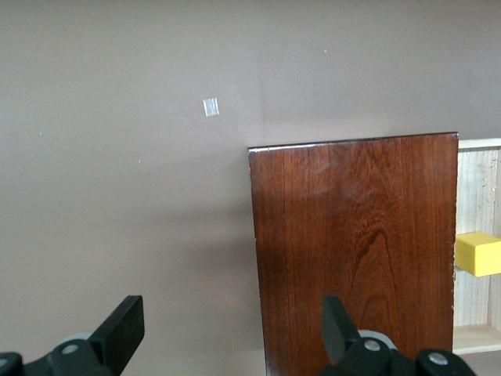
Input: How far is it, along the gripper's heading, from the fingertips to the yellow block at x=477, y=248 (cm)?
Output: 26.6cm
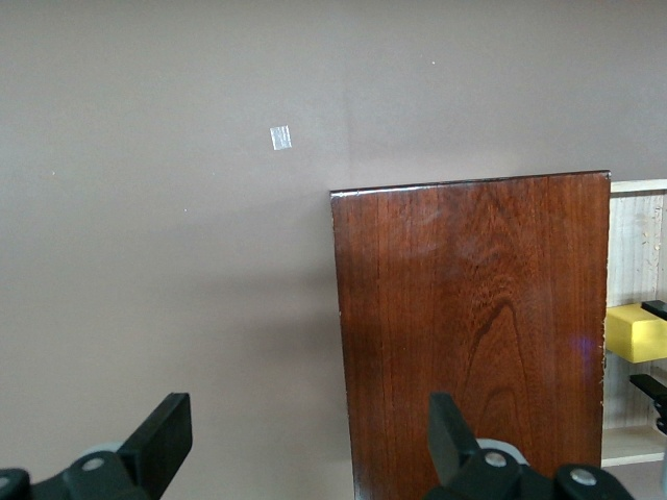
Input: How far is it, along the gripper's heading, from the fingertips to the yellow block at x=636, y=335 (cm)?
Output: 26.7cm
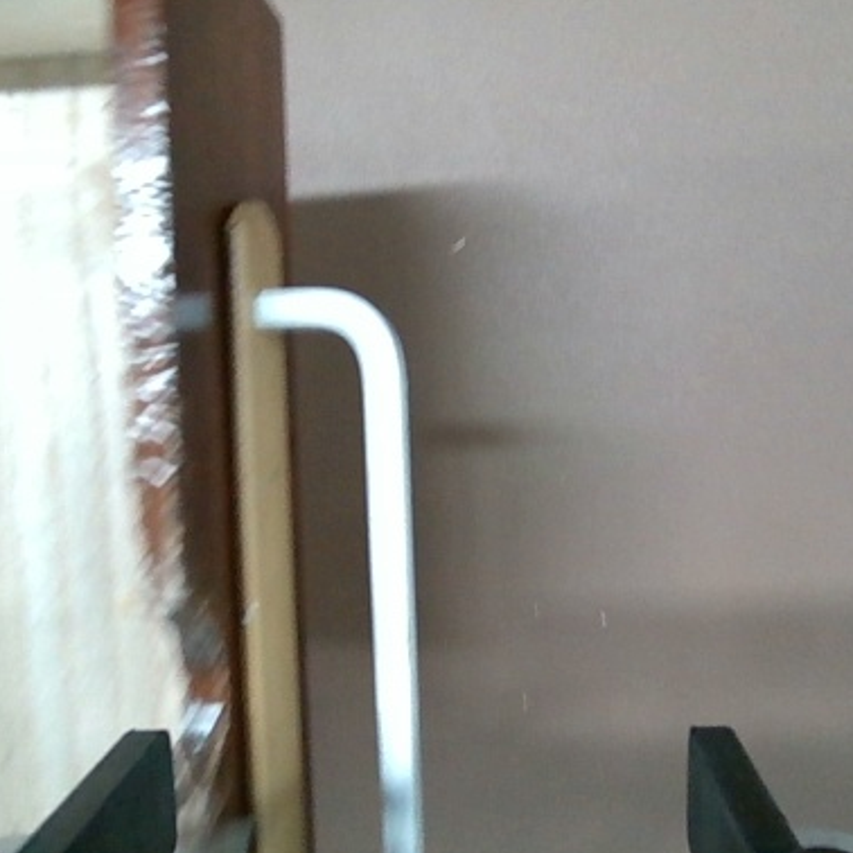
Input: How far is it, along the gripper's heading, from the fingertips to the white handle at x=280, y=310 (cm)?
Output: 3.1cm
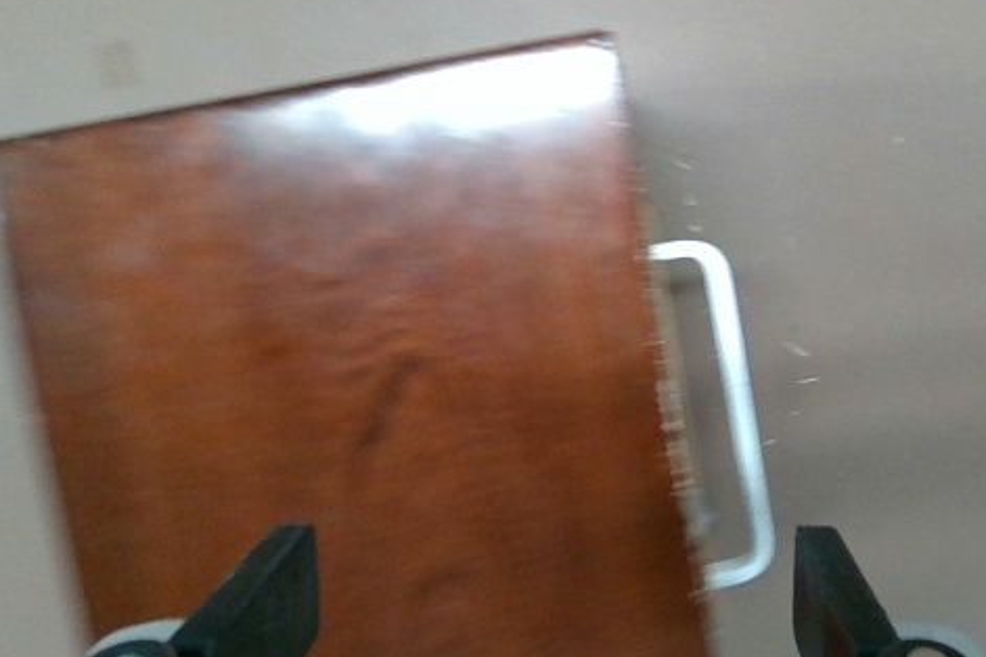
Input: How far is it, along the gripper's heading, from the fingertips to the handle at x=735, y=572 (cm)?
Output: 24.8cm
